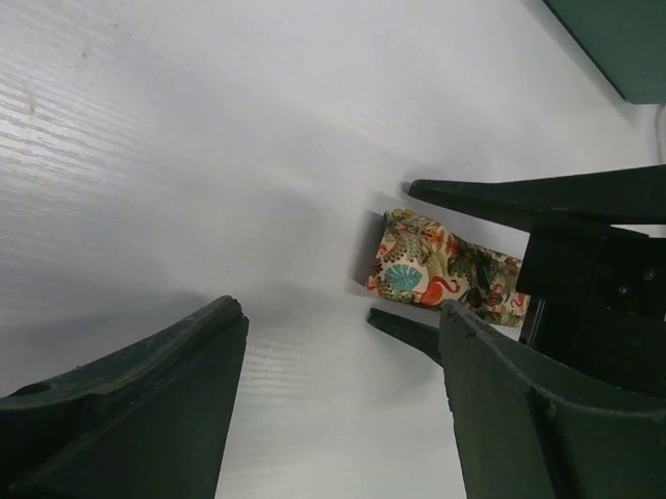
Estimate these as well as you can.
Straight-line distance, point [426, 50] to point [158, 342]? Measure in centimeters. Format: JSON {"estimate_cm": 19.6}
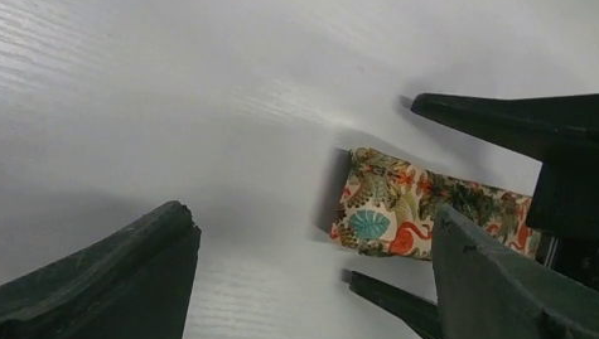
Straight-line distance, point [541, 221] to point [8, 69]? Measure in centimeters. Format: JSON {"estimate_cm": 21.9}
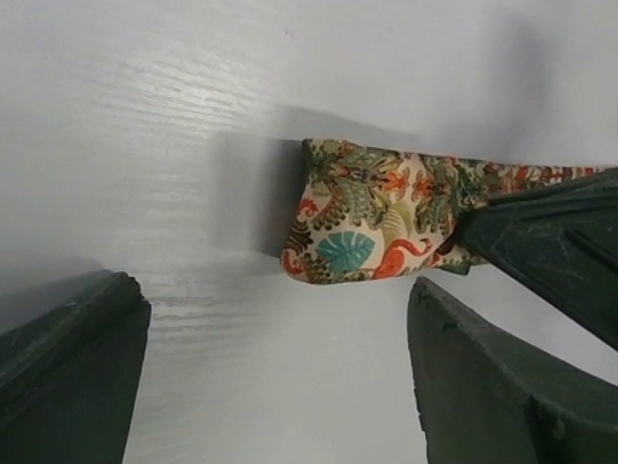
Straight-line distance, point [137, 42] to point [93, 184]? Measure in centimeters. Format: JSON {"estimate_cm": 3.5}
